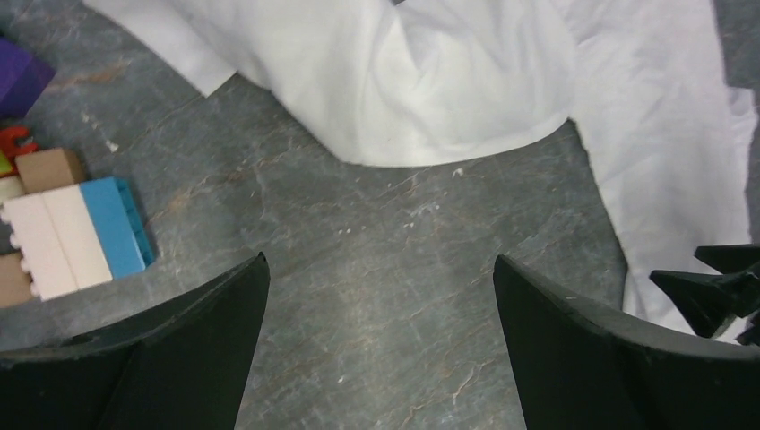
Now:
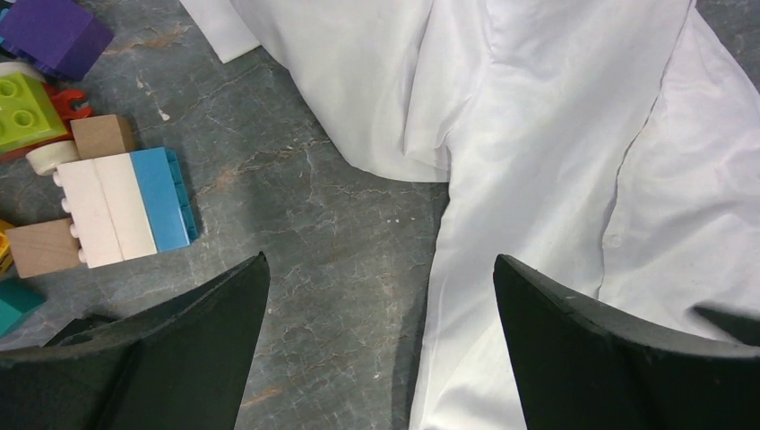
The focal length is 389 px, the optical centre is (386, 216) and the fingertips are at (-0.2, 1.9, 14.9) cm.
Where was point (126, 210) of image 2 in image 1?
[78, 240]
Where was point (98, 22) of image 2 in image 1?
[38, 61]
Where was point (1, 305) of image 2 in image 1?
out of view
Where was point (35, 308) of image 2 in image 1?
out of view
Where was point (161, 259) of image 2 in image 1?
[118, 285]
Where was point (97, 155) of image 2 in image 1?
[45, 188]
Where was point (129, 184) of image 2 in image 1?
[80, 214]
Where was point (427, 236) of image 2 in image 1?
[378, 243]
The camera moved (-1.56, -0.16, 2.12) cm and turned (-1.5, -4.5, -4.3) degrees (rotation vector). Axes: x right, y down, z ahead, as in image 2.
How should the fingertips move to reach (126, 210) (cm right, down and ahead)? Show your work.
Same point in image 1: (78, 240)
Lens distortion: small
Without the rotation = (78, 240) rotated by (1.5, 4.5, 4.3) degrees = (125, 208)
Shift in y = 208 - 210 = -2 px, too small to triangulate
Depth by eye ≈ 23.4 cm
Right of the camera ≈ -15.8 cm
Down from the camera ≈ -0.4 cm
Offset = (right, down, depth) - fingertips = (-15.8, -0.4, 23.4) - (-0.2, 1.9, 14.9) = (-15.6, -2.3, 8.5) cm
Between the fingers? no
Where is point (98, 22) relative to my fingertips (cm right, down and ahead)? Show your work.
Same point in image 1: (38, 61)
Lens distortion: small
Without the rotation = (38, 61) rotated by (1.5, 4.5, 4.3) degrees = (98, 36)
Shift in y = 36 - 22 = 14 px
Pixels from centre = 36 - 216 = -180 px
Depth = (focal length × move down - pixels from centre × move ahead) / shift = (389 × (-0.16) - (-180) × 2.12) / 14 = (-62.24 - (-381.6)) / 14 = 319.36 / 14 = 22.8 cm
Right of the camera ≈ -17.1 cm
Down from the camera ≈ -11.5 cm
Offset = (right, down, depth) - fingertips = (-17.1, -11.5, 22.8) - (-0.2, 1.9, 14.9) = (-16.9, -13.4, 7.9) cm
Between the fingers? no
